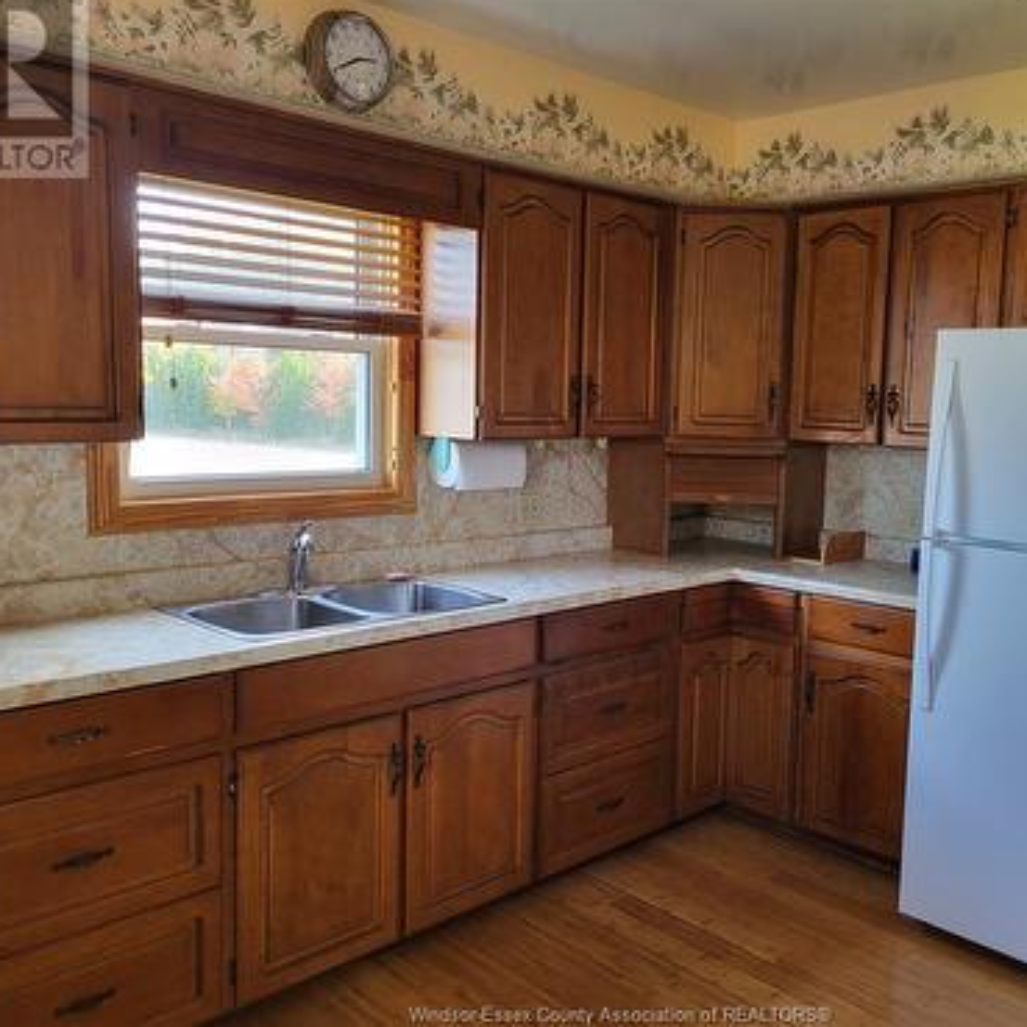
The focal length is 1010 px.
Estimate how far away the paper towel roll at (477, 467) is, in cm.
311.3
